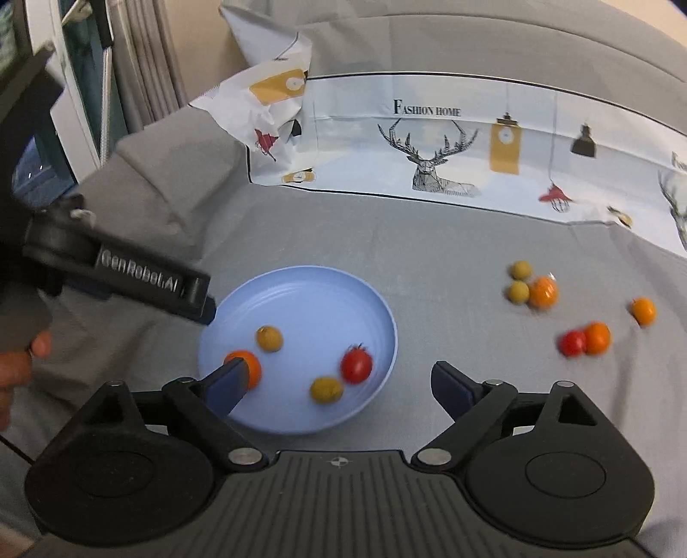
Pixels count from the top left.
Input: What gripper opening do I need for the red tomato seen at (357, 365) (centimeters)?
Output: I'd estimate 3.4 centimeters.
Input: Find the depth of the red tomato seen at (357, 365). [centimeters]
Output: Its depth is about 28.0 centimeters.
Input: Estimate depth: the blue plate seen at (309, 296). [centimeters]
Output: Somewhere near 36.0 centimeters.
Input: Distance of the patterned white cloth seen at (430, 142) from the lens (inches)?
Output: It's roughly 21.9 inches from the lens.
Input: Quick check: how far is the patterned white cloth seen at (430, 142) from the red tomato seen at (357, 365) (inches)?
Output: It comes to 18.6 inches.
